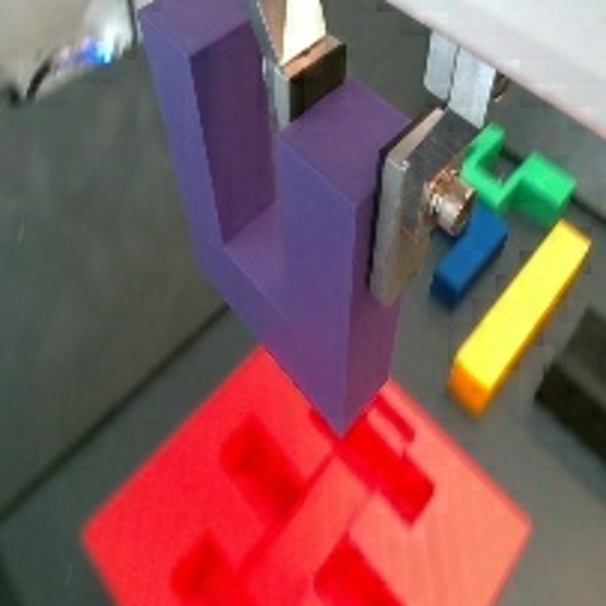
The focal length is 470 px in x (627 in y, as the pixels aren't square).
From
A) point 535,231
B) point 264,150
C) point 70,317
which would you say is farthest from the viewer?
point 535,231

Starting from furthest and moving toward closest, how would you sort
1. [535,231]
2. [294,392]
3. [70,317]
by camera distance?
[535,231]
[70,317]
[294,392]

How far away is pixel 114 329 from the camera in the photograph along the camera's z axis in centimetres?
43.7

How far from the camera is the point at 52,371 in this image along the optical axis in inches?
16.14

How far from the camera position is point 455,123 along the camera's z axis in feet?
0.369

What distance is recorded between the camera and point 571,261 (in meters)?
0.478

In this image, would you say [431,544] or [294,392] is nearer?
[431,544]

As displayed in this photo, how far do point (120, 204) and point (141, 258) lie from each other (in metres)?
0.041

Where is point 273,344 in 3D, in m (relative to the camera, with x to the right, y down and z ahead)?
(-0.013, 0.014, 0.210)

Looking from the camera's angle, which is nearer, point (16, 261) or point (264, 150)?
point (264, 150)

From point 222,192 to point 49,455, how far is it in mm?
317

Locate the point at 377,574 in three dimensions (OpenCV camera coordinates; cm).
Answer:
(5.2, 14.2, 31.7)

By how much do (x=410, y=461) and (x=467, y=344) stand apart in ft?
0.381

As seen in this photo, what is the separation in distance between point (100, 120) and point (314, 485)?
30.5 centimetres

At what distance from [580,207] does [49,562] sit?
2.082 feet

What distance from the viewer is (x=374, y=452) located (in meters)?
0.396

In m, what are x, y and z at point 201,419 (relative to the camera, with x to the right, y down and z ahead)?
(-0.081, 0.070, 0.374)

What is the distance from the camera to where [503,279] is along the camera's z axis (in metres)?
0.516

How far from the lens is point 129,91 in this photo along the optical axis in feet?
1.441

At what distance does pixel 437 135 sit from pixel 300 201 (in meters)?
0.043

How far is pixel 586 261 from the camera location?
0.528m

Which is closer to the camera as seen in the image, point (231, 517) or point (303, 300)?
point (303, 300)

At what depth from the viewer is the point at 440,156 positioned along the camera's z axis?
0.113m
